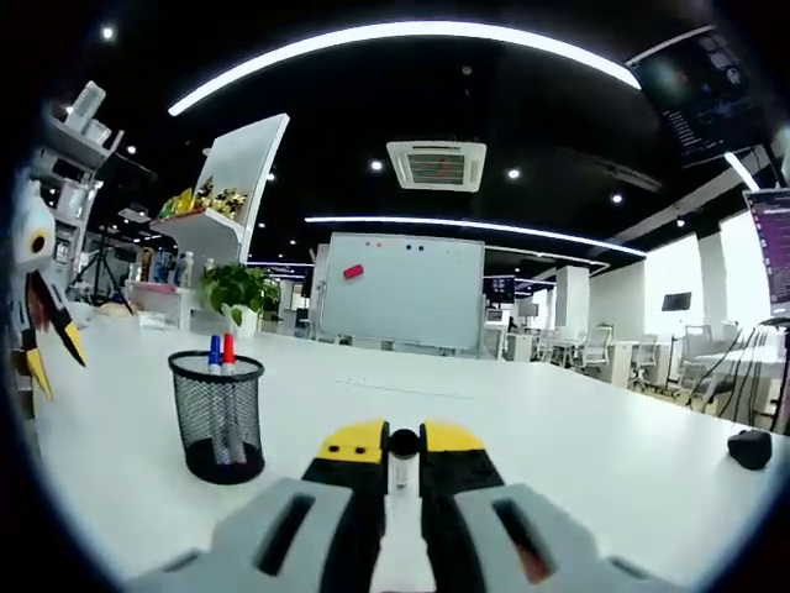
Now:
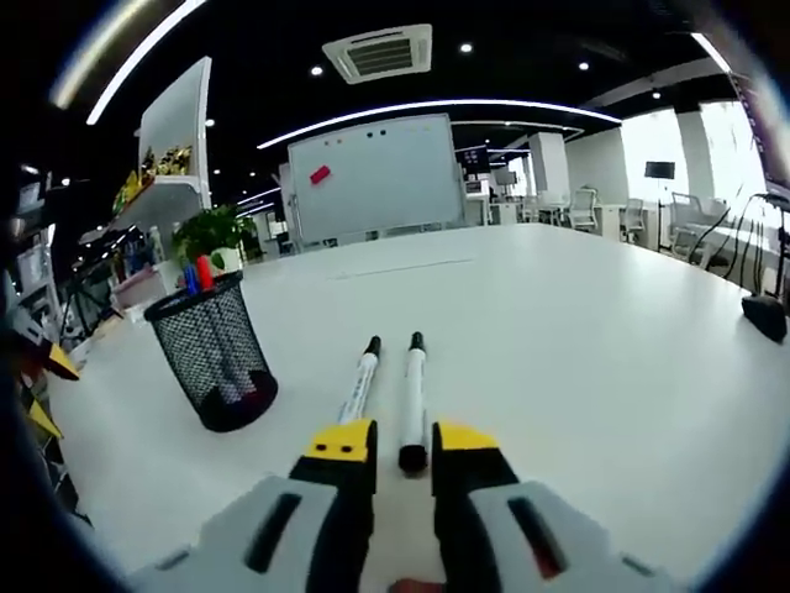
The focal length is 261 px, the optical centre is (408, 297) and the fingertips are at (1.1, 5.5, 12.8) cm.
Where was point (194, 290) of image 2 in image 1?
[216, 358]
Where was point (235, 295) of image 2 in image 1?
[251, 385]
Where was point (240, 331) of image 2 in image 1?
[246, 412]
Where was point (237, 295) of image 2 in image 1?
[254, 385]
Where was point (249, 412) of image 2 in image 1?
[234, 477]
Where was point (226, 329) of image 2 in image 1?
[236, 407]
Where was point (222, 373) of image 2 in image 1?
[221, 437]
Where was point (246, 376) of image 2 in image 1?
[240, 446]
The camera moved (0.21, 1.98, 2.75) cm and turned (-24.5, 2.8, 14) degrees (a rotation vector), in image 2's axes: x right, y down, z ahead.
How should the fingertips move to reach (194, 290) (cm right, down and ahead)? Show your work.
In image 1: (216, 358)
Lens distortion: too large to triangulate
Depth by eye ≈ 15.8 cm
Right of the camera ≈ -17.3 cm
Down from the camera ≈ -0.5 cm
Offset = (right, down, depth) - fingertips = (-17.3, -0.5, 15.8) - (1.1, 5.5, 12.8) = (-18.4, -6.0, 3.0) cm
Between the fingers? no
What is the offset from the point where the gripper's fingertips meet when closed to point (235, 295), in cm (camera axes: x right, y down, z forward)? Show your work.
In image 1: (251, 385)
Lens distortion: too large to triangulate
Depth by eye ≈ 14.6 cm
Right of the camera ≈ -11.6 cm
Down from the camera ≈ -0.1 cm
Offset = (right, down, depth) - fingertips = (-11.6, -0.1, 14.6) - (1.1, 5.5, 12.8) = (-12.7, -5.6, 1.8) cm
Between the fingers? no
